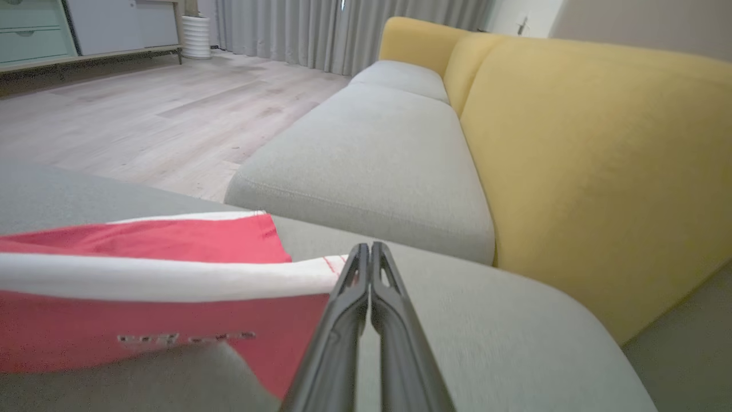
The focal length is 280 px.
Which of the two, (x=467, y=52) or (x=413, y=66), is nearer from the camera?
(x=467, y=52)

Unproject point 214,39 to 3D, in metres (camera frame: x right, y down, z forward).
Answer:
(-1.773, -2.208, 3.210)

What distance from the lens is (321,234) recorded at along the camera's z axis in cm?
39.6

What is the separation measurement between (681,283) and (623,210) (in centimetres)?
19.5

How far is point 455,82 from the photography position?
5.191 ft

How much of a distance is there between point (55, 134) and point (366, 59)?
277.8cm

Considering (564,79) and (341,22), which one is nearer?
(564,79)

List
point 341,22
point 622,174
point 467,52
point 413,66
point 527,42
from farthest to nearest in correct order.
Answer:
point 341,22 > point 413,66 > point 467,52 > point 527,42 > point 622,174

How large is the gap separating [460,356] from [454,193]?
402 mm

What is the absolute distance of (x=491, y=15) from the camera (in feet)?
8.503

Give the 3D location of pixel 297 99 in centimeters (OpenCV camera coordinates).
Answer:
(-52.7, -99.7, 215.6)

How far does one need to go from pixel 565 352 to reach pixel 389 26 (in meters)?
2.658

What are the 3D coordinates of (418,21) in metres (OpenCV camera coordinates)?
(0.420, -1.664, 2.224)

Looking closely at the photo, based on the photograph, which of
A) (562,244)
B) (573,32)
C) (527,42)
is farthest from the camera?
(573,32)

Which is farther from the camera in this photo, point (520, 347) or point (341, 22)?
point (341, 22)

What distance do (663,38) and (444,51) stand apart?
5.935 feet

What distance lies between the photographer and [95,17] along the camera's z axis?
5.371 feet

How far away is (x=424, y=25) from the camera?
2203 mm

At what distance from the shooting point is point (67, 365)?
0.190m

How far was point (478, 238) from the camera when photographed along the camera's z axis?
54.6cm

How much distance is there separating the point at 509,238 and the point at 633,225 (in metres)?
0.188

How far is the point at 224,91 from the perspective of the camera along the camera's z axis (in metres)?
2.006

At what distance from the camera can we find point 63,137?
3.870ft
